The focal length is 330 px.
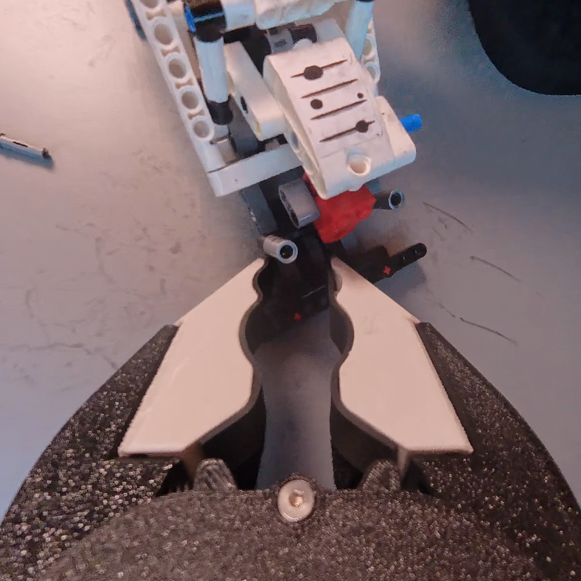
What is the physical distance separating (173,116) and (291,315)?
10.7 centimetres

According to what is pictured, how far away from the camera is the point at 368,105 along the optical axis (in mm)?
91

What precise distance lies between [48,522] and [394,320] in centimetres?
8.7

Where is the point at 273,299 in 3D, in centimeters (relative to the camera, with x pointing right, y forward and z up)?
(-0.7, 14.9, -0.4)

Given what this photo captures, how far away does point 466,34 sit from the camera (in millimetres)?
200

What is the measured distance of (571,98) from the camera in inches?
8.43

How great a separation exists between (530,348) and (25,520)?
0.742ft

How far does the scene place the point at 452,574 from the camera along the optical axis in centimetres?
4.3

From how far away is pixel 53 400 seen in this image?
132 mm

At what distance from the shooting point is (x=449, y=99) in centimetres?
19.1

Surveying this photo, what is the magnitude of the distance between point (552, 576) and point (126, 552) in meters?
0.062

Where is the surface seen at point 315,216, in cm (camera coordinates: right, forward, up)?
(0.9, 11.6, 2.6)

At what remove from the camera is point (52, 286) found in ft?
0.447

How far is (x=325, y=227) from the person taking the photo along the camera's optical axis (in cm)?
11.7

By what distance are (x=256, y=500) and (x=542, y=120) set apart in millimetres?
272

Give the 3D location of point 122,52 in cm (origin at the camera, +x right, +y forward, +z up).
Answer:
(-7.5, 15.3, 10.7)

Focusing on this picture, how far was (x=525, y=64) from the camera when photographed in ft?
0.632
